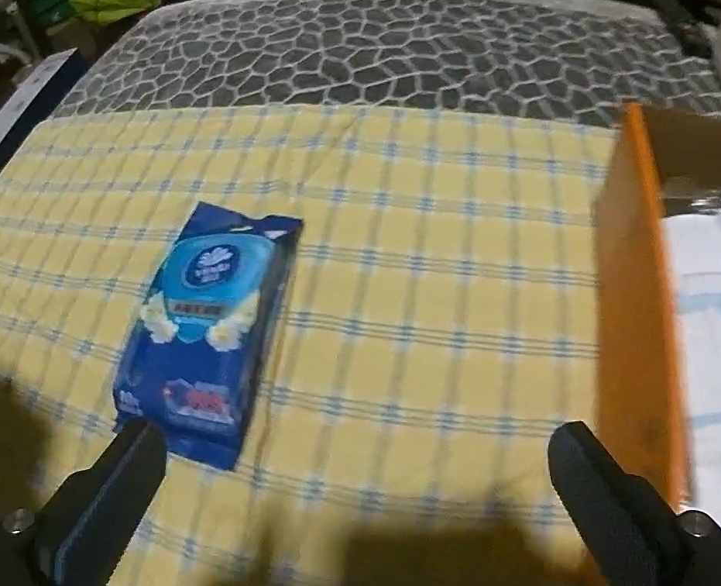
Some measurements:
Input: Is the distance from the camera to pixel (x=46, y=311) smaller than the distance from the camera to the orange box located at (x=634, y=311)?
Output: no
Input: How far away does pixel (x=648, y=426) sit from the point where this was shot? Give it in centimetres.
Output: approx. 15.1 centimetres
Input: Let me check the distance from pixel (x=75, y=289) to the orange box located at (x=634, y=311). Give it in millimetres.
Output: approx. 340 millimetres
